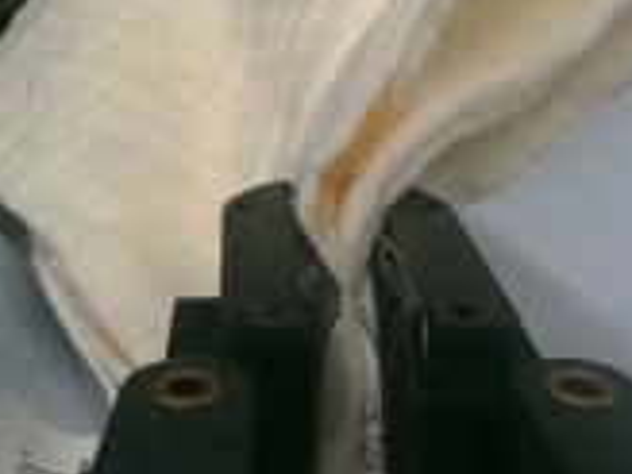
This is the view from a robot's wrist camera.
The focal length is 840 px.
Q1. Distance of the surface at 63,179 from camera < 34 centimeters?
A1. Yes

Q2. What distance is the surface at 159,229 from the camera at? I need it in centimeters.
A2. 14.0 centimeters

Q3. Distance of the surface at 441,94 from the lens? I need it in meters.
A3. 0.120 meters

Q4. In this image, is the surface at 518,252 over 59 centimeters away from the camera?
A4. No

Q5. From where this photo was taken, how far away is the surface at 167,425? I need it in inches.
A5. 2.7 inches

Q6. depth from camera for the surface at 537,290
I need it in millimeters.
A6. 283 millimeters

